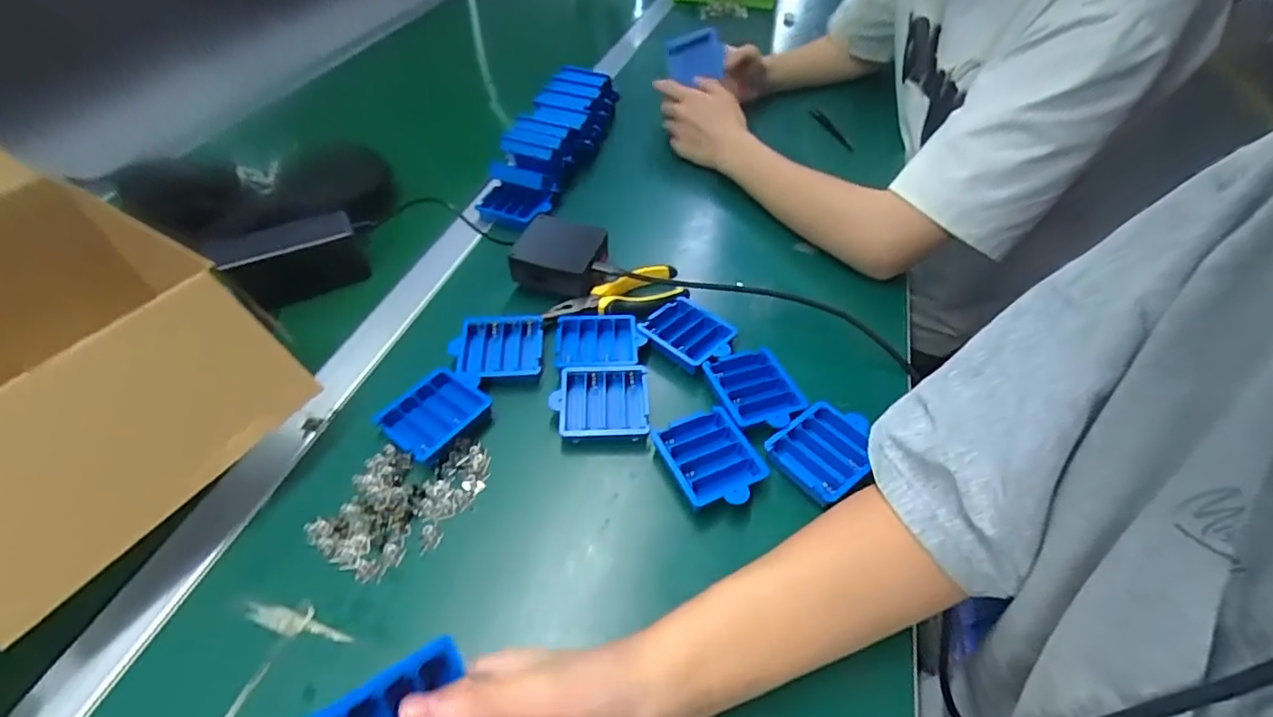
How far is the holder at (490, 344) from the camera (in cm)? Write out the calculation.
Opposite edges: (448, 348), (543, 348)
Real size across the line of sight ≈ 8.3 cm
Apparent size = 543 - 448 = 95 px
Focal length ≈ 550 px
Distance from the camera = focal length * real size / apparent size = 550 * 8.3 / 95 = 48.1 cm
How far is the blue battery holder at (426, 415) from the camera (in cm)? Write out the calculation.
Opposite edges: (392, 443), (474, 381)
Real size across the line of sight ≈ 8.2 cm
Apparent size = sqrt((474 - 392)^2 + (443 - 381)^2) = 103 px
Distance from the camera = focal length * real size / apparent size = 550 * 8.2 / 103 = 43.8 cm
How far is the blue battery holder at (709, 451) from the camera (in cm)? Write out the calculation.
Opposite edges: (686, 417), (739, 505)
Real size across the line of sight ≈ 7.7 cm
Apparent size = sqrt((739 - 686)^2 + (505 - 417)^2) = 103 px
Distance from the camera = focal length * real size / apparent size = 550 * 7.7 / 103 = 41.1 cm
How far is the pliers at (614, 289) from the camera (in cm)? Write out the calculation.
Opposite edges: (545, 320), (675, 268)
Real size across the line of sight ≈ 13.4 cm
Apparent size = sqrt((675 - 545)^2 + (320 - 268)^2) = 140 px
Distance from the camera = focal length * real size / apparent size = 550 * 13.4 / 140 = 52.6 cm
